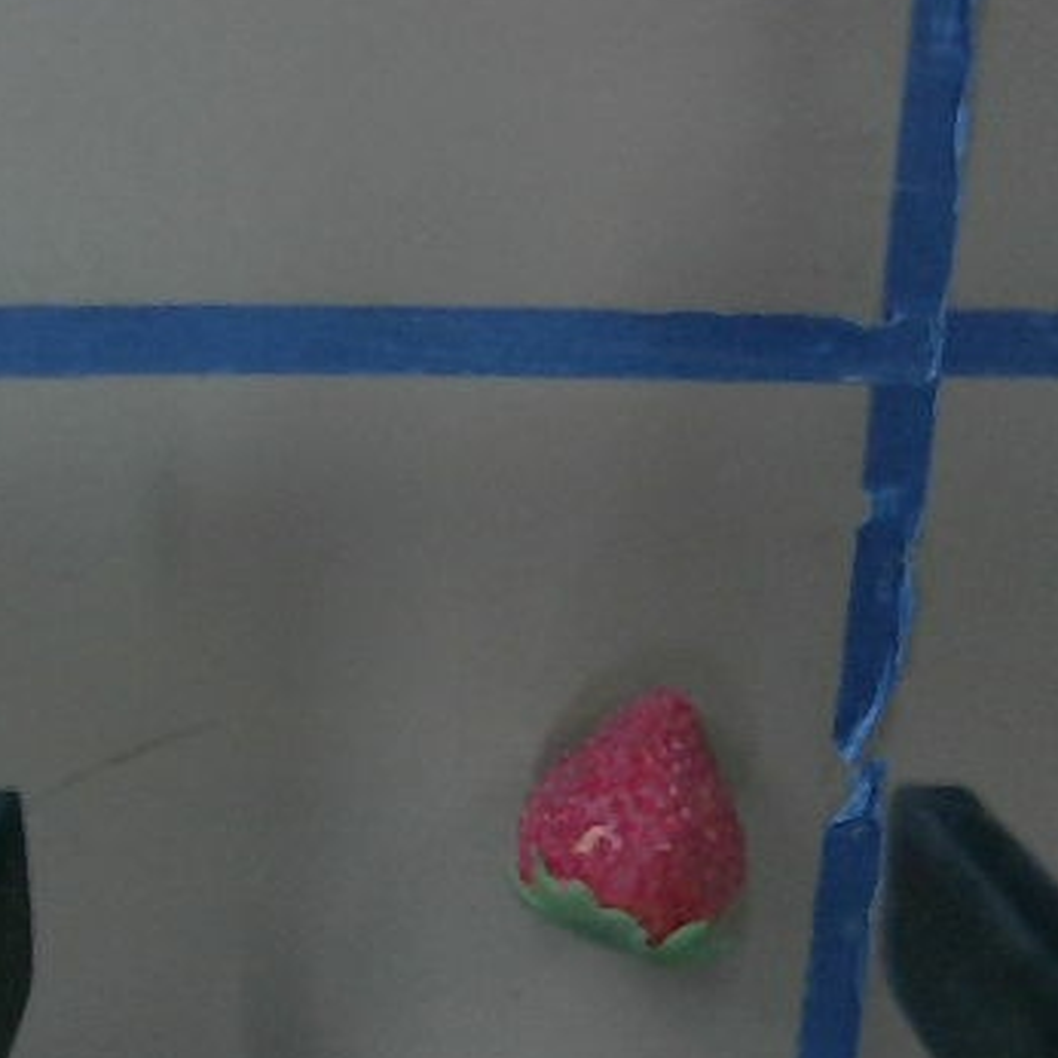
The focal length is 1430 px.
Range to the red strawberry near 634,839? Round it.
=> It's 19 cm away.
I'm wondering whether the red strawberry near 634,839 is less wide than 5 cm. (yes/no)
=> Yes.
